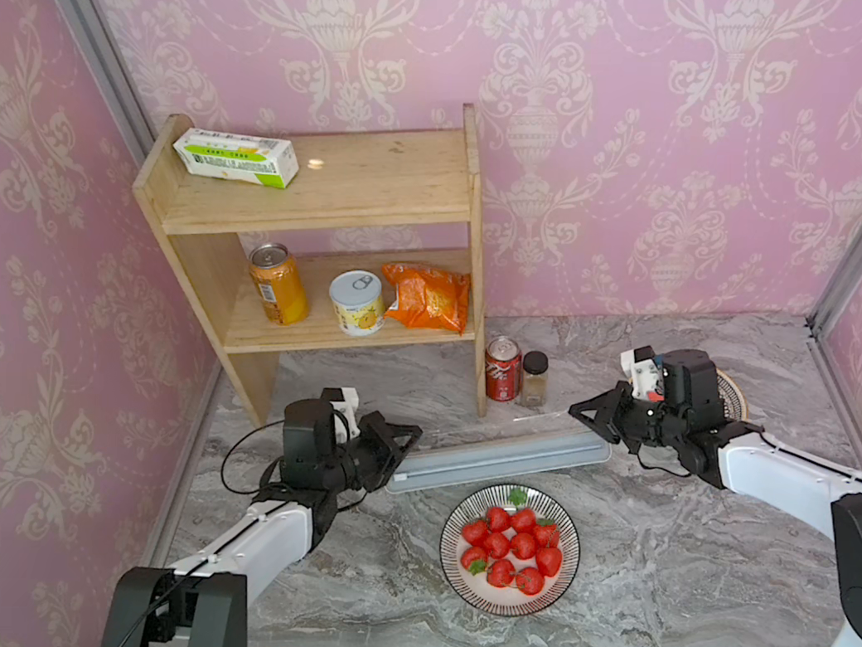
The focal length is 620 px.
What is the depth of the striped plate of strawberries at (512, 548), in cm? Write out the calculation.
True size ≈ 20.6 cm
Edge pixels: (441, 548), (582, 548)
Size in the image = 582 − 441 = 141 px
Distance = focal length × true size / size in the image = 620 × 20.6 / 141 = 90.6 cm
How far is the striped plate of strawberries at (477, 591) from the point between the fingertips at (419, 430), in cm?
24.2
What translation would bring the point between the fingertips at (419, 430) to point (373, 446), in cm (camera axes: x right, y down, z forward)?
-4.9, 1.3, -9.2
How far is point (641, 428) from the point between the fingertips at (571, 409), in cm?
13.1
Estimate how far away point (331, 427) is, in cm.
72.2
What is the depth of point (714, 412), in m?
0.75
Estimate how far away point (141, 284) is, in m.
0.97
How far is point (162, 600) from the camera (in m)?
0.48
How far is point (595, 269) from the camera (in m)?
1.17
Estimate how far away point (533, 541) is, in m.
0.90
